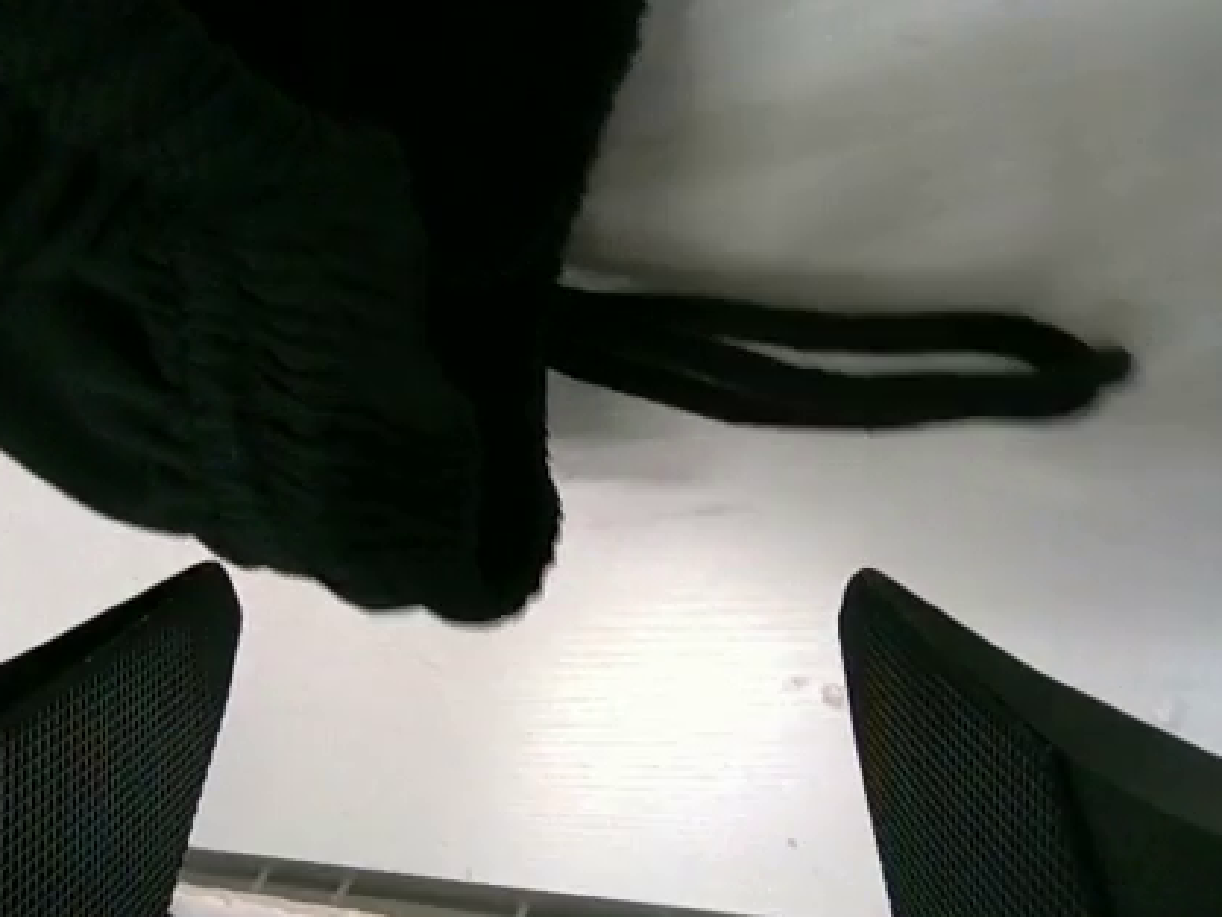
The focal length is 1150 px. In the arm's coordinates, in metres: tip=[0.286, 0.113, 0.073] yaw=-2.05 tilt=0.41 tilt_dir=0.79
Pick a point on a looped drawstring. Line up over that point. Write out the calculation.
Looped drawstring: pixel (845, 358)
Spot straight below the gripper: (673, 348)
Offset right in the picture ≈ 0.026 m
Offset up in the picture ≈ 0.001 m
Picture right, in the arm's axes = (cos(yaw), sin(yaw)) = (cos(-2.05), sin(-2.05)) = (-0.461, -0.887)
Picture up, in the arm's axes = (-sin(yaw), cos(yaw)) = (0.887, -0.461)
Move = offset right × picture right + offset up × picture up = 0.026 × (-0.461, -0.887) + 0.001 × (0.887, -0.461) = (-0.011, -0.024) m
Target = tip + move = (0.286, 0.113) + (-0.011, -0.024) = (0.275, 0.089) m
Distance to move = √((-0.011)² + (-0.024)²) = 0.026 m
Already lined up (within 0.02 m)? 0.026 ≥ 0.02, so no
